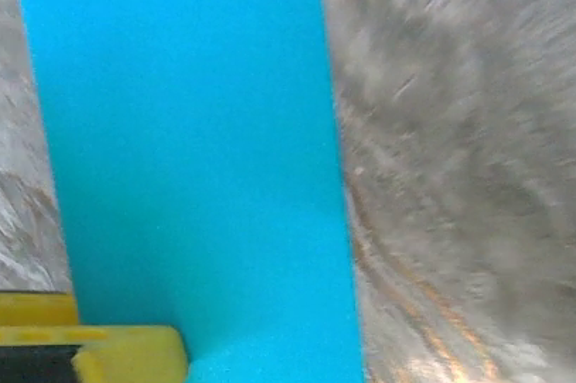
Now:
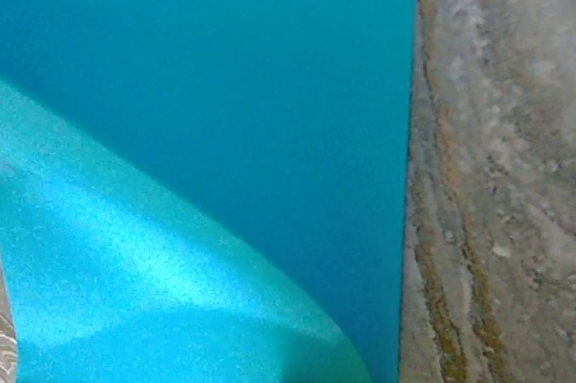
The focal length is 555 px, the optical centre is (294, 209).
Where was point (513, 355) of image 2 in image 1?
[381, 231]
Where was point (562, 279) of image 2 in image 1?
[389, 176]
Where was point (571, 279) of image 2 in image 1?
[392, 174]
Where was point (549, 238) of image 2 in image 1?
[377, 155]
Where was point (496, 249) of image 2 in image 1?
[356, 170]
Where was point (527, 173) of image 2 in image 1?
[357, 123]
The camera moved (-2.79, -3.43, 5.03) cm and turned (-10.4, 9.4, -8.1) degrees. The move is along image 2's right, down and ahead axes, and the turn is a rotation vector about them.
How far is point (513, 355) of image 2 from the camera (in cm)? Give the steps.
In image 1: (381, 231)
Lens distortion: small
Corrected for the turn = (381, 231) rotated by (10.4, -9.4, 8.1) degrees = (293, 136)
Shift in x = 293 - 513 = -220 px
Pixels from centre = 293 - 294 = -1 px
Depth = (focal length * move right - pixels from centre * move ahead) / shift = (555 * (-2.79) - (-1) * 5.03) / (-220) = (-1548.45 - (-5.03)) / (-220) = -1543.42 / (-220) = 7.0 cm
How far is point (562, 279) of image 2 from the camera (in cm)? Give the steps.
In image 1: (389, 176)
Lens distortion: small
Corrected for the turn = (389, 176) rotated by (10.4, -9.4, 8.1) degrees = (309, 82)
Shift in x = 309 - 562 = -253 px
Pixels from centre = 309 - 294 = 15 px
Depth = (focal length * move right - pixels from centre * move ahead) / shift = (555 * (-2.79) - 15 * 5.03) / (-253) = (-1548.45 - 75.45) / (-253) = -1623.9 / (-253) = 6.4 cm
